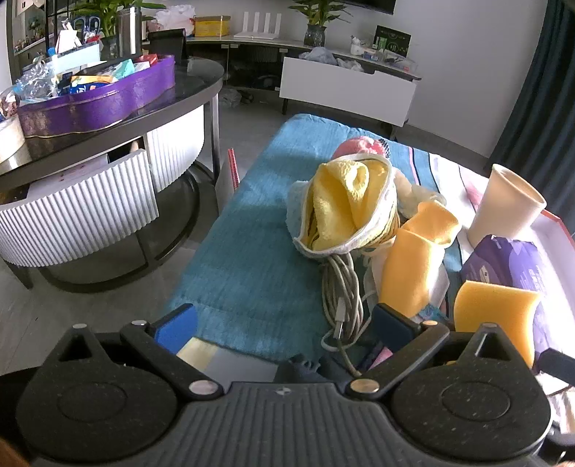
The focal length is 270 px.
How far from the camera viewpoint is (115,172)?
35.0 cm

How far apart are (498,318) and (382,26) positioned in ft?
5.18

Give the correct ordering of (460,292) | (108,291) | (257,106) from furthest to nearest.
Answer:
(257,106) → (108,291) → (460,292)

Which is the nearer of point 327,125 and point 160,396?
point 160,396

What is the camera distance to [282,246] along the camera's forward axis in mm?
262

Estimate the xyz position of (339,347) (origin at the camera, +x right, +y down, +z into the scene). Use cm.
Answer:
(3.7, 7.9, 17.6)

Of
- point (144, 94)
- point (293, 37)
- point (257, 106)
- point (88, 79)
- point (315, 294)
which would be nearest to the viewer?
point (315, 294)

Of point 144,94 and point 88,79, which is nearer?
point 88,79

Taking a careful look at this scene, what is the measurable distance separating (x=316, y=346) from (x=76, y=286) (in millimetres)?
699

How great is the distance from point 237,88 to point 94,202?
123.5 cm

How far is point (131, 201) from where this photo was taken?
1.331 feet

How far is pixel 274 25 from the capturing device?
4.041ft

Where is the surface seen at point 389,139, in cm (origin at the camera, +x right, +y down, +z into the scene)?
(56.1, -52.3, 136.7)

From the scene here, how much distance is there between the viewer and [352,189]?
0.601 ft

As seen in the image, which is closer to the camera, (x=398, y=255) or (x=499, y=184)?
(x=398, y=255)

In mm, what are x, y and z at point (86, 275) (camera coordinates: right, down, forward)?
(-555, 110, 598)

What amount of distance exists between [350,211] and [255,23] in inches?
63.72

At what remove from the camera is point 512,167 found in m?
1.13

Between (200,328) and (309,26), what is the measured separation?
144.7 centimetres

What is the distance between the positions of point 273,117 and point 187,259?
41.41 inches

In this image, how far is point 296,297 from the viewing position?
0.22m

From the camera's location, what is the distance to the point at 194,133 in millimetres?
594

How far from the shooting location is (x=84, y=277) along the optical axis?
0.59 m
